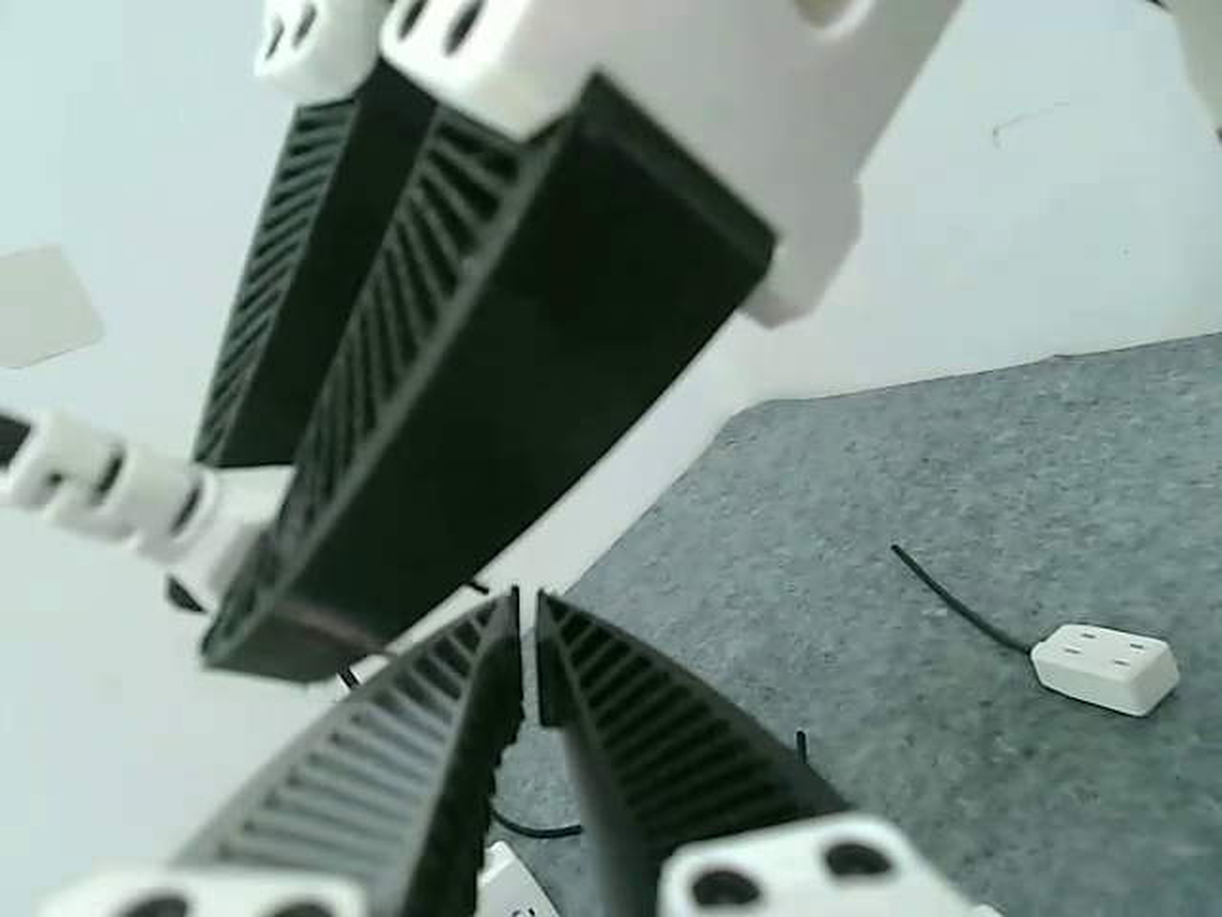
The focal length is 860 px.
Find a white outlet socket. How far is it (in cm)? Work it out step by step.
Location: (1102, 665)
Edge pixels: (1095, 703), (1113, 630)
Apparent size = sqrt((1113 - 1095)^2 + (703 - 630)^2) = 75 px
True size: about 3.3 cm
Distance from the camera = focal length * true size / apparent size = 860 * 3.3 / 75 = 37.8 cm
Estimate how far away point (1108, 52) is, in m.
0.55
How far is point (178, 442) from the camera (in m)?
0.51
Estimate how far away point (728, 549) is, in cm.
65.0
